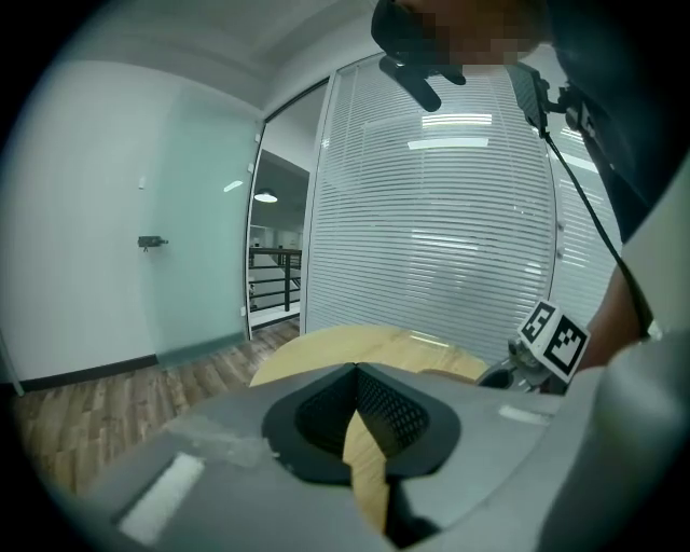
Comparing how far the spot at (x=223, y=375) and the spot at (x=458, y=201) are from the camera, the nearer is the spot at (x=458, y=201).
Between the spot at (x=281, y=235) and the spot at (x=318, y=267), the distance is 63.3 in.
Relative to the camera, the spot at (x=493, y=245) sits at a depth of 17.7 in.
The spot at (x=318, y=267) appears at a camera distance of 33.8 in.
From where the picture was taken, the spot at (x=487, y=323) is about 18.5 in away.
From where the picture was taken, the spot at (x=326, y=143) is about 30.4 in away.
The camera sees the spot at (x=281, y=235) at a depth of 85.3 in.
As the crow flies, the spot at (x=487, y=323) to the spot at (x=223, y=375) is 66.3 in.
